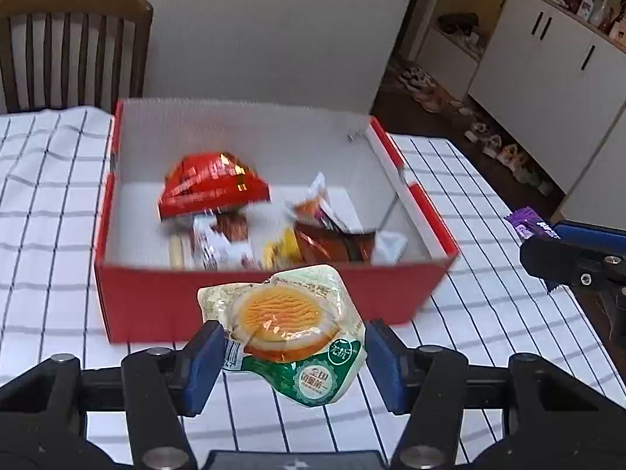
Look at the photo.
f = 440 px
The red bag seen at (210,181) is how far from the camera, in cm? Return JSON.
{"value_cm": 39.6}

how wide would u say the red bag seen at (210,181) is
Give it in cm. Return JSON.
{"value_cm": 5.7}

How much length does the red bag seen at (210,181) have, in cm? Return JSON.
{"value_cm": 8.6}

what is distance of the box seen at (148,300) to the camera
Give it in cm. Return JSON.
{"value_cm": 28.1}

